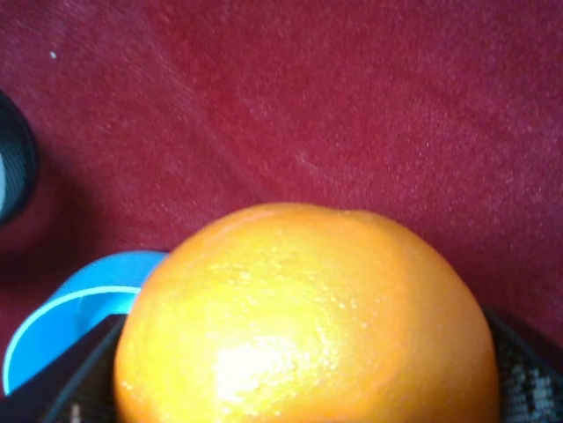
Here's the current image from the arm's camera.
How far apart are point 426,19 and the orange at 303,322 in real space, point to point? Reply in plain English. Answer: The Euclidean distance from point 426,19 to the orange at 303,322 measures 203 millimeters.
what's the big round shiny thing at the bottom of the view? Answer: an orange
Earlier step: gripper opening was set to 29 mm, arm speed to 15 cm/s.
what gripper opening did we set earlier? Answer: The gripper opening was set to 29 mm.
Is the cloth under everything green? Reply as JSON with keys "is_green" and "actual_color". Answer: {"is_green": false, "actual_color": "dark red"}
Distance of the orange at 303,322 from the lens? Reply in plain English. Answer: The orange at 303,322 is at a depth of 78 millimeters.
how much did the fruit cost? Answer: can't tell from a photo
